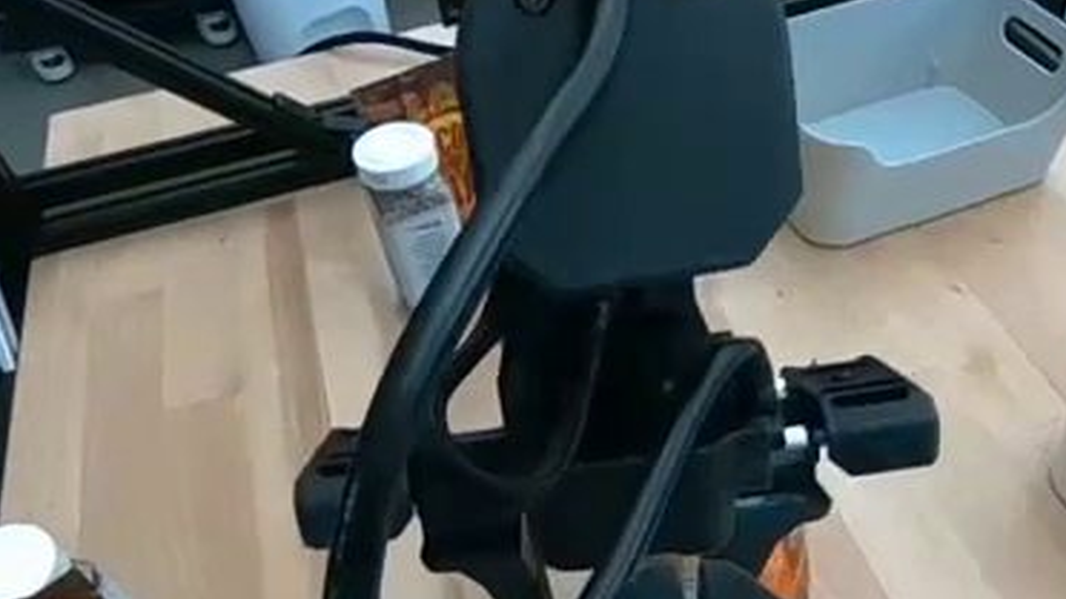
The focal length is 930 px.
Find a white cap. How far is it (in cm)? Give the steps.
Location: (396, 147)
Edge pixels: (357, 163), (435, 148)
Size in pixels = √((435 - 357)² + (163 - 148)²) = 79 px
Physical size ≈ 4.2 cm
Distance = focal length × physical size / size in pixels = 930 × 4.2 / 79 = 49.4 cm
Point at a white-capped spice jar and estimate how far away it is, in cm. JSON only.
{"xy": [7, 563], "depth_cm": 34.8}
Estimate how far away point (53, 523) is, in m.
0.49
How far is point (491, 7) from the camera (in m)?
0.15
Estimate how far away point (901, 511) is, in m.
0.45
